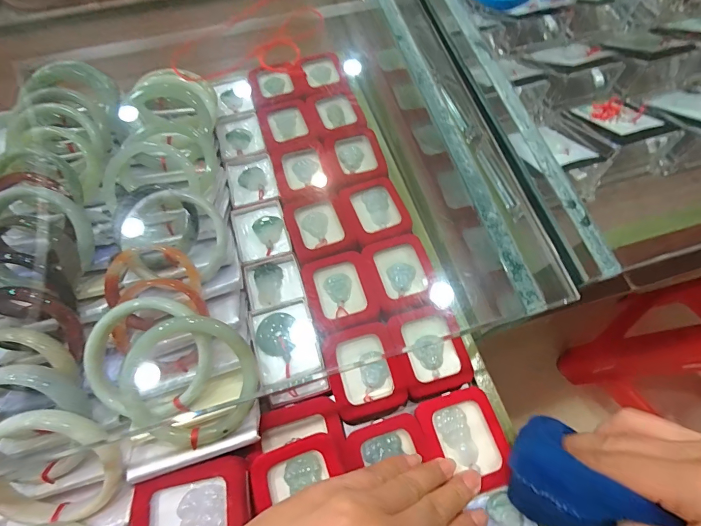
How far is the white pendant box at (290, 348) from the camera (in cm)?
28.9
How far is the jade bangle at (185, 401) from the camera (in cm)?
23.4
